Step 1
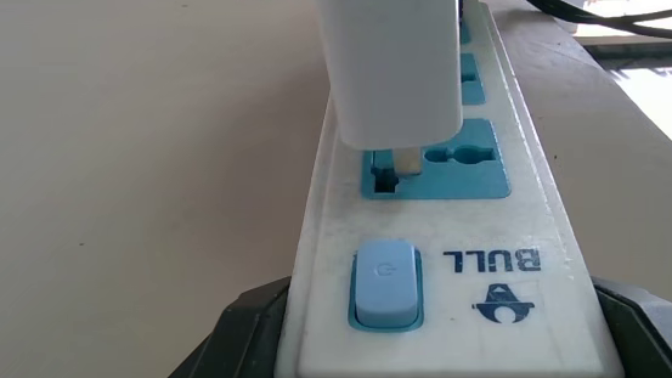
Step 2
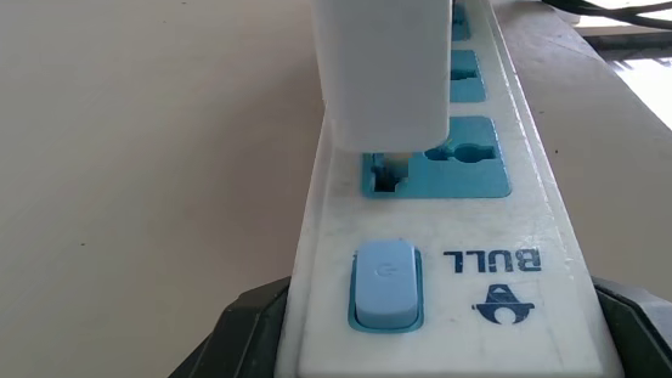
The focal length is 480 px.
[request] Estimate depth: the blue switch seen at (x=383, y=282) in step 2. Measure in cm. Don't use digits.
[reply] Nine centimetres.
